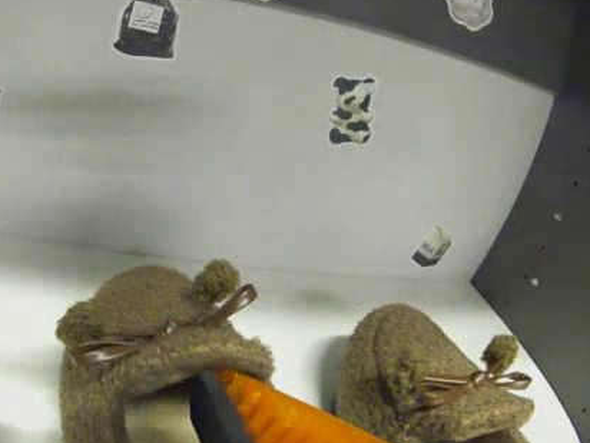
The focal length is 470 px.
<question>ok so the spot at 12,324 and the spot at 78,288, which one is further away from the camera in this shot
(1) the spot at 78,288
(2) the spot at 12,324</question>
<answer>1</answer>
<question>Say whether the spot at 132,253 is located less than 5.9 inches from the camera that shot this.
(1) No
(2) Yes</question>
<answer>1</answer>
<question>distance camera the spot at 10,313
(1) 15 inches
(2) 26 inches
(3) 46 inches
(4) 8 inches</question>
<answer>4</answer>
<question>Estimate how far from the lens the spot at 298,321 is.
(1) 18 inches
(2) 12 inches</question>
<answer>2</answer>
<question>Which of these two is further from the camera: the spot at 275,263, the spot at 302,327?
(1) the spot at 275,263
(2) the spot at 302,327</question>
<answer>1</answer>
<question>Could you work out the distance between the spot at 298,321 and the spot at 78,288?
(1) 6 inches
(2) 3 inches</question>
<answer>1</answer>
